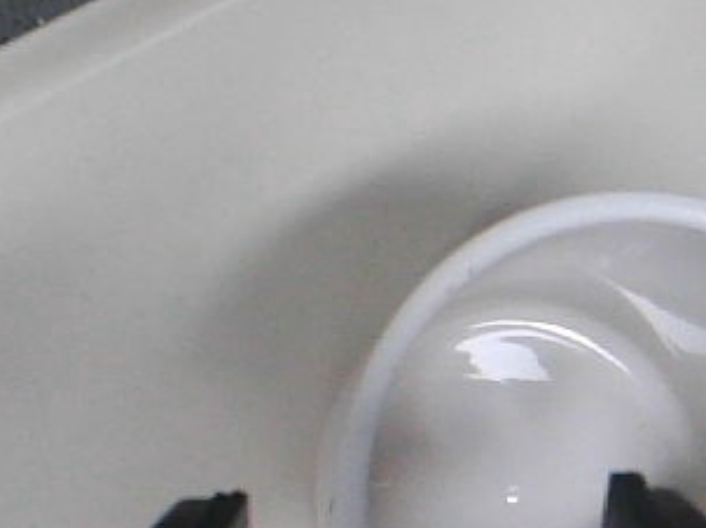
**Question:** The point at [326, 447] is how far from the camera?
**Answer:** 24.7 centimetres.

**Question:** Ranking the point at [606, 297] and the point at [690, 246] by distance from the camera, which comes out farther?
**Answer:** The point at [606, 297].

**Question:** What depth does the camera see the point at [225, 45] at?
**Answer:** 25.7 centimetres.

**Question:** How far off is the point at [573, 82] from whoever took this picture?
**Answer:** 26.6 centimetres.

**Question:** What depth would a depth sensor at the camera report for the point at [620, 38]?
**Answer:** 26.9 centimetres.

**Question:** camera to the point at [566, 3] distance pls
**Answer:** 26.8 centimetres.

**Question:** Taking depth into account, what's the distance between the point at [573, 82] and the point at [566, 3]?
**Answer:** 1.9 centimetres.

